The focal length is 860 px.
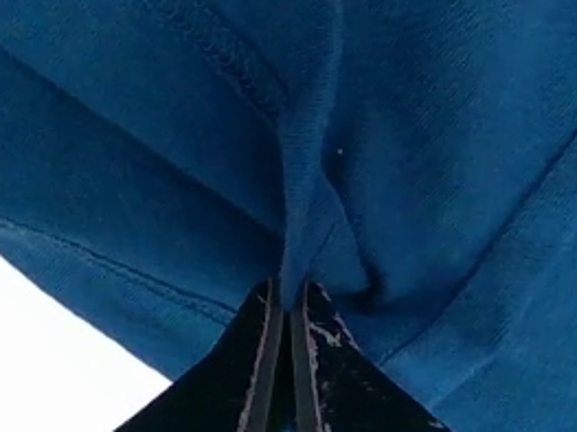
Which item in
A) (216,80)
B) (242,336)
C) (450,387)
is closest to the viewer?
(242,336)

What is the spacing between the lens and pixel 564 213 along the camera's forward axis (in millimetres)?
155

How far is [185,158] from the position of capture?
0.467 feet

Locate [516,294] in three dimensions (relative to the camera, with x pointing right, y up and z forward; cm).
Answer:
(4.2, -1.5, 15.9)

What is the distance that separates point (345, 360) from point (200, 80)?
0.055 metres

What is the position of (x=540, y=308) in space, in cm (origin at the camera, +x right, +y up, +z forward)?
(4.8, -1.8, 16.5)

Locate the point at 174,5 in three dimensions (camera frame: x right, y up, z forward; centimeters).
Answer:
(-1.8, 3.3, 13.3)

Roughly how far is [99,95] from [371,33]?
0.153 feet

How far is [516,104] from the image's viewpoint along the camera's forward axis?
5.88 inches

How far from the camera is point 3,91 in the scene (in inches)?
5.48

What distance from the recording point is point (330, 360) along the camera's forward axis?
0.348 ft

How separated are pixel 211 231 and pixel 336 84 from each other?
0.033 metres

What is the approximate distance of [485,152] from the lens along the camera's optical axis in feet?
0.497

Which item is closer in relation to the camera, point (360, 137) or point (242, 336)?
point (242, 336)

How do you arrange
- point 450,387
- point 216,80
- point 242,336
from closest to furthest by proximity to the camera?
point 242,336, point 216,80, point 450,387

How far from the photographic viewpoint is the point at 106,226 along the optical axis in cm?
14.5

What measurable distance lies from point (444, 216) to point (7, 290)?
0.276 ft

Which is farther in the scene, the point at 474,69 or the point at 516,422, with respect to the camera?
the point at 516,422

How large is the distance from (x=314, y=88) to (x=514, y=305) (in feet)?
0.188

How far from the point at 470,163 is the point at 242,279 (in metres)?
0.045

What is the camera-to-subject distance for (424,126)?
0.493 ft

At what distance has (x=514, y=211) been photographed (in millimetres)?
157
